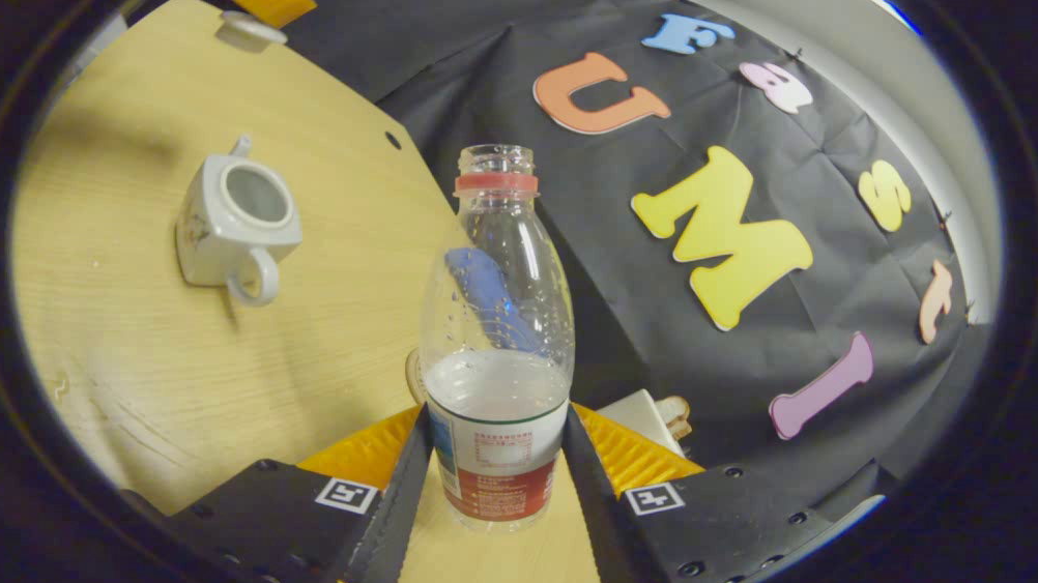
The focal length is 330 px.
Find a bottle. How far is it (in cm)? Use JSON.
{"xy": [498, 326], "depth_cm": 10.2}
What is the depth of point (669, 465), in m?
0.077
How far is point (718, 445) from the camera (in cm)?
42.5
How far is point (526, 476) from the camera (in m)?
0.106
